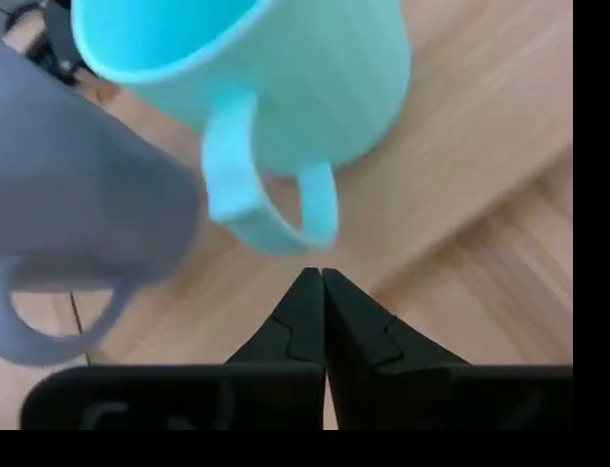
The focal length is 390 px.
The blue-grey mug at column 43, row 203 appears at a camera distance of 4.6 in.
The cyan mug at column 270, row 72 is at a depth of 3.6 in.
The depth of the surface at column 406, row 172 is 6.0 in.
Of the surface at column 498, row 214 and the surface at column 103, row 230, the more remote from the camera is the surface at column 498, row 214.
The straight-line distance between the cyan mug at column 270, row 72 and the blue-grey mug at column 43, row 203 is 3.1 in.
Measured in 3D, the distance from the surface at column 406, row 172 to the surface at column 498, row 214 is 2.1 in.
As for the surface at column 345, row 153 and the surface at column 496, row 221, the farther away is the surface at column 496, row 221.
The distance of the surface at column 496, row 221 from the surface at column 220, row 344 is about 5.3 in.
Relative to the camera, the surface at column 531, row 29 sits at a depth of 5.7 in.
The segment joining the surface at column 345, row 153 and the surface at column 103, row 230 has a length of 3.6 in.
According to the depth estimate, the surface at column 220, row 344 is 6.8 in from the camera.
